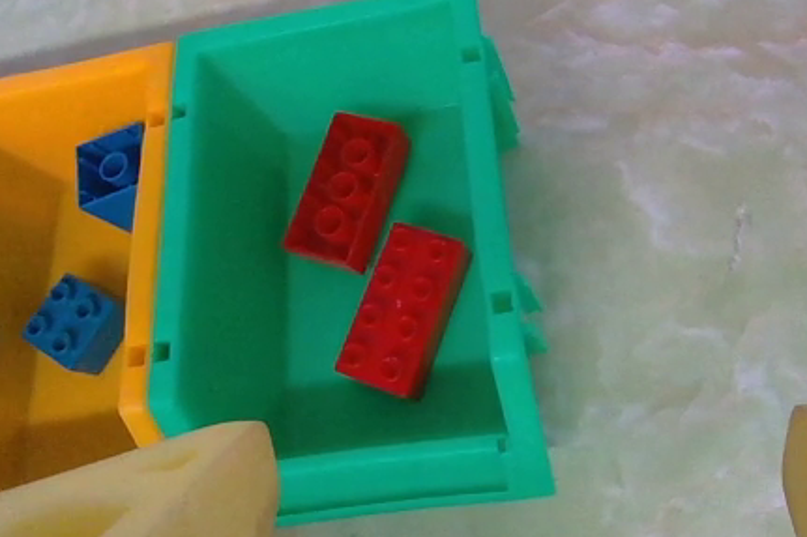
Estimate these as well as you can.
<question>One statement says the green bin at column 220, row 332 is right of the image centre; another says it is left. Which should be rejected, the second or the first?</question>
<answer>the first</answer>
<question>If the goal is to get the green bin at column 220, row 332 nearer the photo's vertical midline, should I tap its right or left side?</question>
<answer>left</answer>
